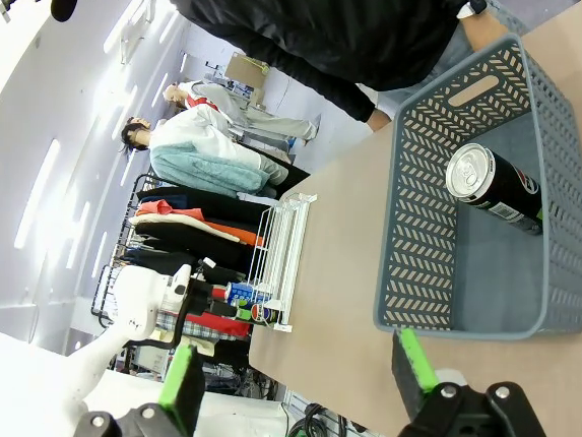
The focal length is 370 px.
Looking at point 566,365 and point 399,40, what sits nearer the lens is point 566,365.
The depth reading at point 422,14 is 60.0 cm.
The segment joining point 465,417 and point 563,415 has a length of 33.6 cm.
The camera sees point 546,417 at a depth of 29.6 cm.
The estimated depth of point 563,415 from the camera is 27.6 cm.
